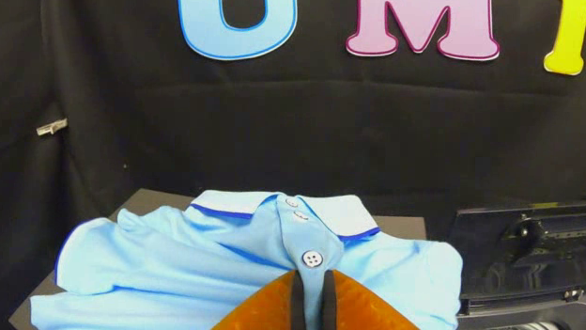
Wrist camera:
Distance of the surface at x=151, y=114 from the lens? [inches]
approx. 31.4 inches

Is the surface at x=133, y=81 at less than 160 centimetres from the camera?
yes

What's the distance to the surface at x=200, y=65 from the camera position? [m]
approx. 0.692 metres

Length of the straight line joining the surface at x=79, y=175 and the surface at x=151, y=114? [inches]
approx. 15.3 inches

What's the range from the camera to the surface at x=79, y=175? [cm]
approx. 84.0 centimetres

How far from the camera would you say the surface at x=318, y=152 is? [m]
approx. 0.798 metres

